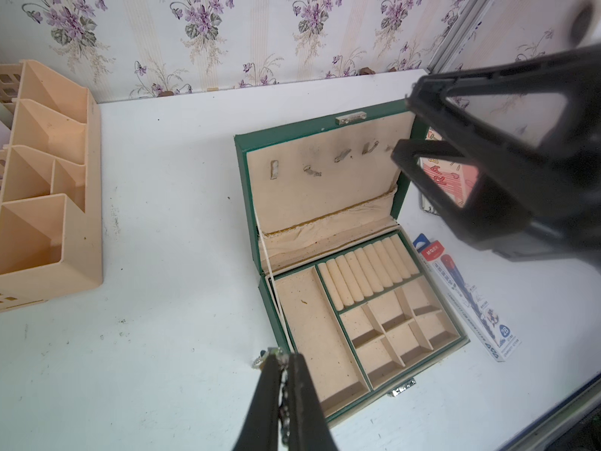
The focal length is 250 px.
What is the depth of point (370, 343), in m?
0.31
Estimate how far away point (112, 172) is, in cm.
42.0
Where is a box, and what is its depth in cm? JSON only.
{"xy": [356, 307], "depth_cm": 32.6}
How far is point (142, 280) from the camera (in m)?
0.35
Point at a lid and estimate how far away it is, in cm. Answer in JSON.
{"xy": [324, 188], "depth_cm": 30.7}
